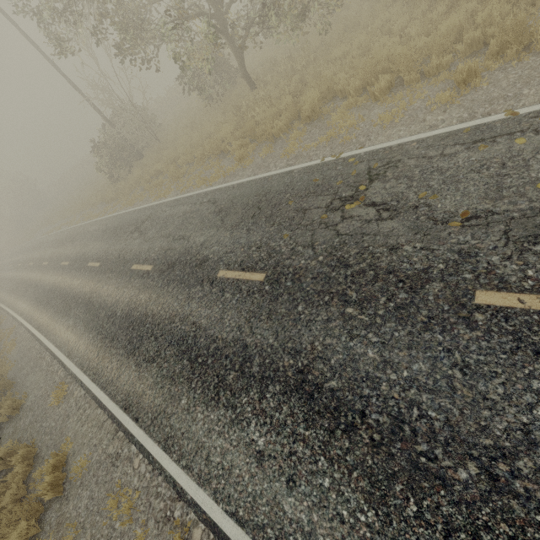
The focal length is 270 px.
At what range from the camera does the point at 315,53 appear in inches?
484

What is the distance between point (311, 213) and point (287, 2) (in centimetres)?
1063

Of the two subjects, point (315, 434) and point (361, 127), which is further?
point (361, 127)

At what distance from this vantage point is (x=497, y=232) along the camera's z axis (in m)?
3.56

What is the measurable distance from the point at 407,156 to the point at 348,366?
4.26 metres

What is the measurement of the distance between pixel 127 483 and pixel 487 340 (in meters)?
6.28

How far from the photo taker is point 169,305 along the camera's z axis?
702 centimetres

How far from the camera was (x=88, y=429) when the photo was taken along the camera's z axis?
6.51m

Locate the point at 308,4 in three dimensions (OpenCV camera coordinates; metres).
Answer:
(1.47, -10.13, 10.30)

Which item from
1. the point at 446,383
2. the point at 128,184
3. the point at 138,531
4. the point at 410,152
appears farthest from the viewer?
the point at 128,184

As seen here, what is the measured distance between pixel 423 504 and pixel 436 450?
49 centimetres

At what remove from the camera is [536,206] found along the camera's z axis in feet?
11.4

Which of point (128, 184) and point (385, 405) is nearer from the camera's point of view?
point (385, 405)

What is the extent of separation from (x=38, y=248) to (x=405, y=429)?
31.6 metres

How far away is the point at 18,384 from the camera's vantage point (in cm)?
1044

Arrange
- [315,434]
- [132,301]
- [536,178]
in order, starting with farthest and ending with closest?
[132,301]
[536,178]
[315,434]

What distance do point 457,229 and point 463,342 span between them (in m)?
1.67

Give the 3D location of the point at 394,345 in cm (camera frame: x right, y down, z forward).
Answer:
(161, 98, 350)

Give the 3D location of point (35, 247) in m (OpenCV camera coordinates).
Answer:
(-22.87, -2.18, 26.28)

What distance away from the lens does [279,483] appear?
11.2 ft

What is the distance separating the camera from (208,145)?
1185 centimetres

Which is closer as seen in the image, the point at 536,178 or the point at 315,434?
the point at 315,434
